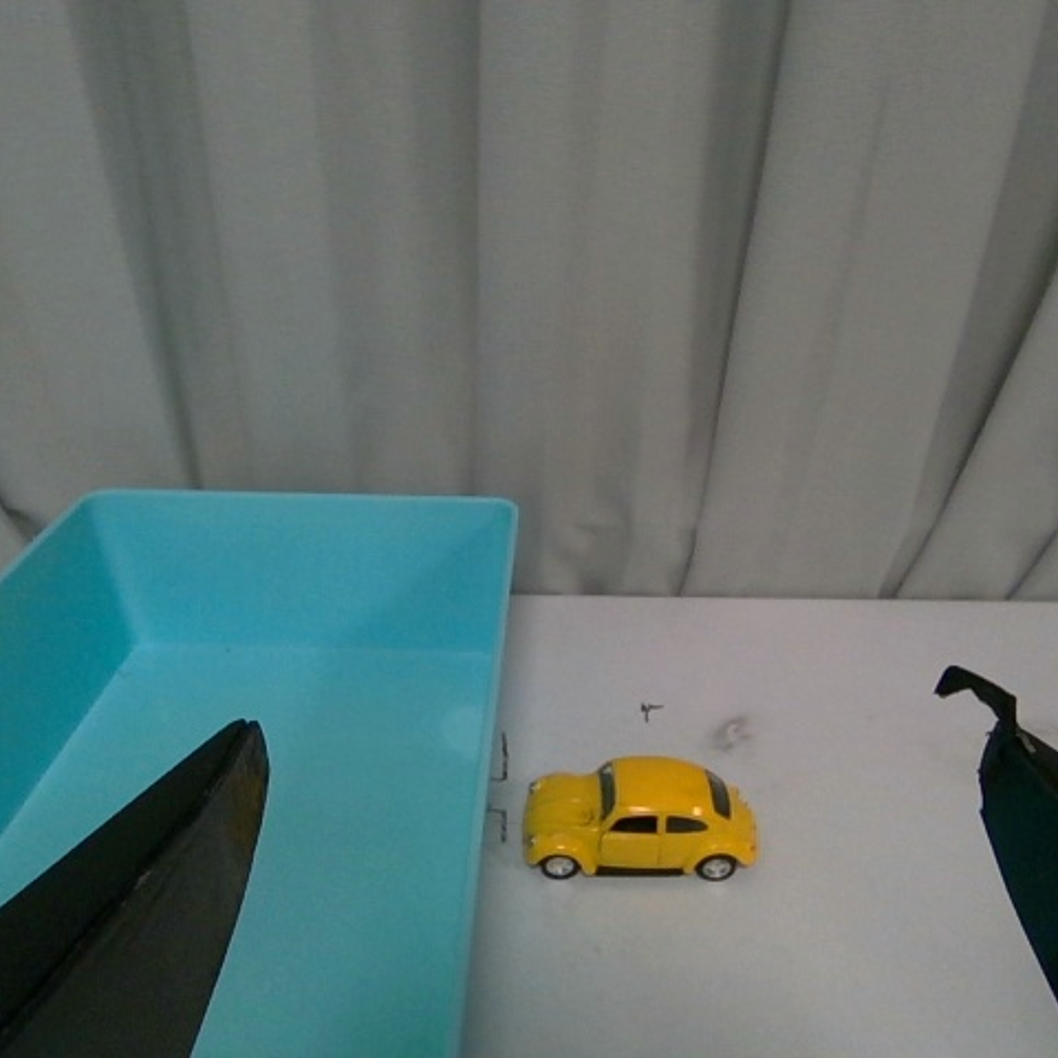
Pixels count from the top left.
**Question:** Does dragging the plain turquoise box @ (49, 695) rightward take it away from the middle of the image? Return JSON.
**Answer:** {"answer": "no"}

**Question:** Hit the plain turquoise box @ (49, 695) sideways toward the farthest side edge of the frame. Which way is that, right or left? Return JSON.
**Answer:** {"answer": "right"}

